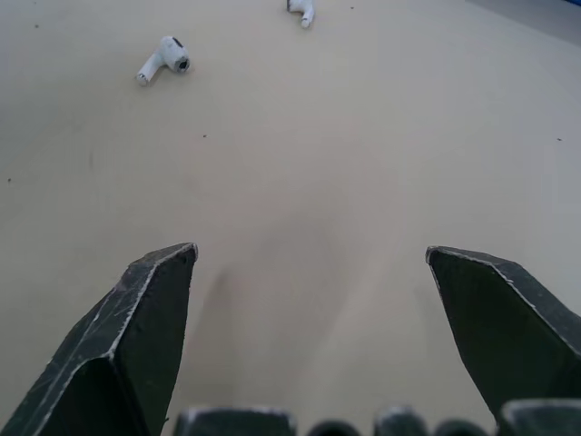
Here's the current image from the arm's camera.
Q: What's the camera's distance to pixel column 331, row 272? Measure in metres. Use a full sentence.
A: In camera coordinates, pixel column 331, row 272 has a depth of 0.124 m.
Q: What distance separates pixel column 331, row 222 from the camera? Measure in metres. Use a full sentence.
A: Measured from the camera, pixel column 331, row 222 is 0.136 m away.
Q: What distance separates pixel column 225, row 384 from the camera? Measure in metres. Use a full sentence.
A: The depth of pixel column 225, row 384 is 0.098 m.
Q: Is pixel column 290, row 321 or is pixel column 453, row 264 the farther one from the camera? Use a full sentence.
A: Seen from the camera, of pixel column 290, row 321 and pixel column 453, row 264 the further one is pixel column 290, row 321.
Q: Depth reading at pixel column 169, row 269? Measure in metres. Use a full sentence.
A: The distance from the camera to pixel column 169, row 269 is 0.081 m.
